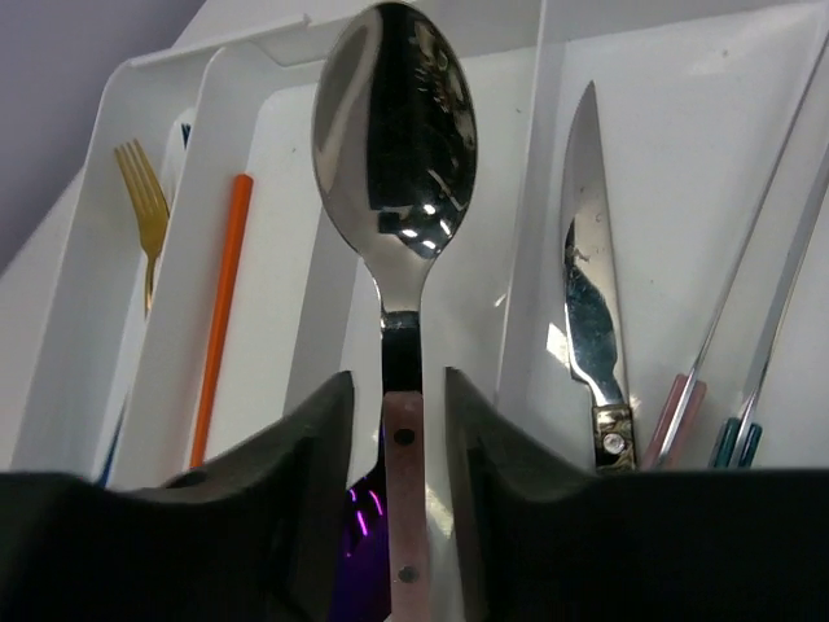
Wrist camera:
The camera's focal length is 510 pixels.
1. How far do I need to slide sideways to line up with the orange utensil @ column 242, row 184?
Left: 8.1 centimeters.
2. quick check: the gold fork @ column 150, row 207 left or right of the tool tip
Left.
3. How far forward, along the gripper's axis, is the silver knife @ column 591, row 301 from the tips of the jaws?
Approximately 3.3 centimeters.
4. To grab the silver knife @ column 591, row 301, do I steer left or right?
Right.
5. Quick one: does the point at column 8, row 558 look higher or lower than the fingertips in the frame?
Lower.
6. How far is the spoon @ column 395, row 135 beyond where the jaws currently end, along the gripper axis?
Approximately 2.9 centimeters.
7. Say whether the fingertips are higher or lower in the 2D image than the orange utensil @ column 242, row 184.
Lower.
